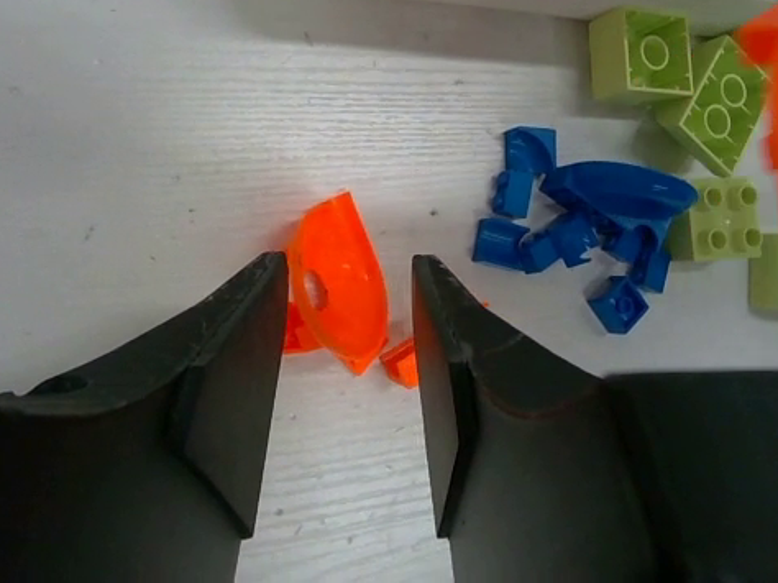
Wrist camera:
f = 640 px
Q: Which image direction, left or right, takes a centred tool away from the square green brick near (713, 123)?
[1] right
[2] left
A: [2]
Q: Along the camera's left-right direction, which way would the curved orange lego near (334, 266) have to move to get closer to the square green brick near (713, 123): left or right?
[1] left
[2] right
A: [2]
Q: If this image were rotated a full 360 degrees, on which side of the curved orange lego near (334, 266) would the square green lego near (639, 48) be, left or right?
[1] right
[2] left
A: [1]
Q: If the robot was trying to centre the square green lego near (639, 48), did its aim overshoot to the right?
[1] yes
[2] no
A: [2]
